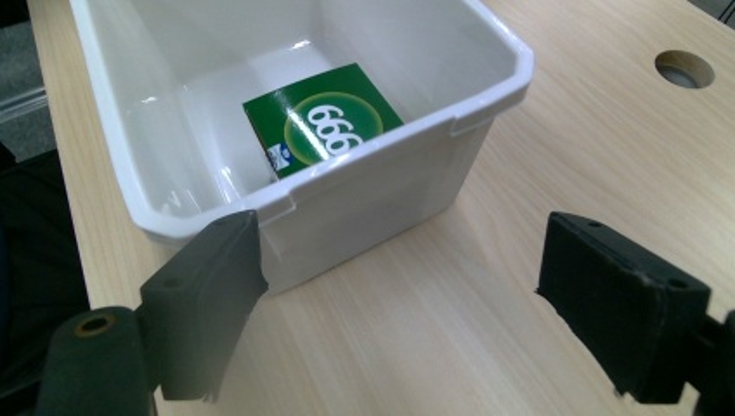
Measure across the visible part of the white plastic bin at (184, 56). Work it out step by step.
Actual size ≈ 17.0 cm
Edge pixels: (108, 144), (481, 144)
Apparent size = 481 − 108 = 373 px
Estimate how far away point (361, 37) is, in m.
0.296
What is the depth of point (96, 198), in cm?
28.5
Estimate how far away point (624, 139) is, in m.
0.296
